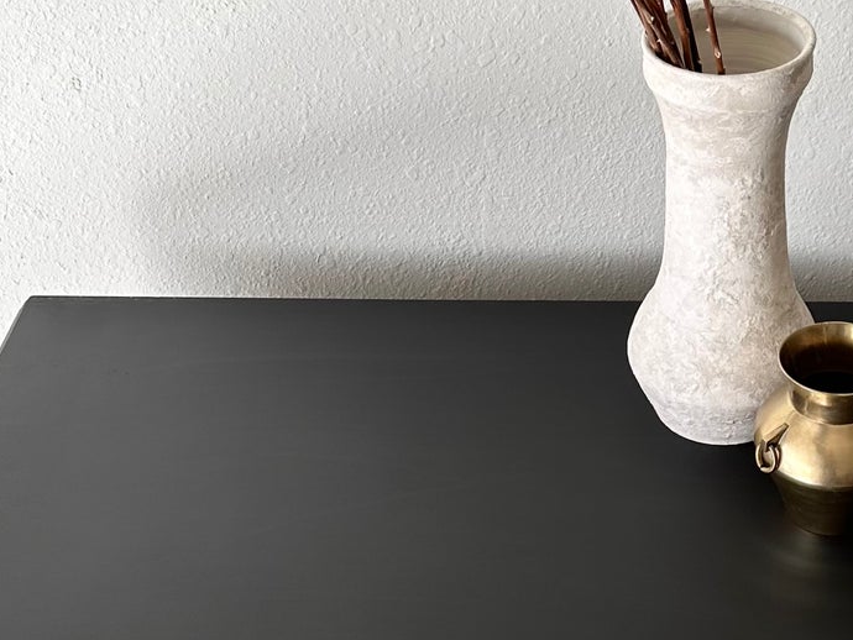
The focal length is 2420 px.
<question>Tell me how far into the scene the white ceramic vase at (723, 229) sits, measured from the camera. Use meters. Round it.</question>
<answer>1.61 meters</answer>
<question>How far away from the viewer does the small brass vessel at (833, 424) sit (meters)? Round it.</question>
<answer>1.55 meters</answer>
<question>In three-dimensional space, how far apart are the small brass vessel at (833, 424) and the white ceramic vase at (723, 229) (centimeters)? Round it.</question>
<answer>16 centimeters</answer>
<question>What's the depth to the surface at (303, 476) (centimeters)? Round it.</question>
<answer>167 centimeters</answer>
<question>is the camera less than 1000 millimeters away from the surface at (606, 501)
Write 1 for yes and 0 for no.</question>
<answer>0</answer>
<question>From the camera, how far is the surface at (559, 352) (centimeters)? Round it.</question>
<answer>179 centimeters</answer>
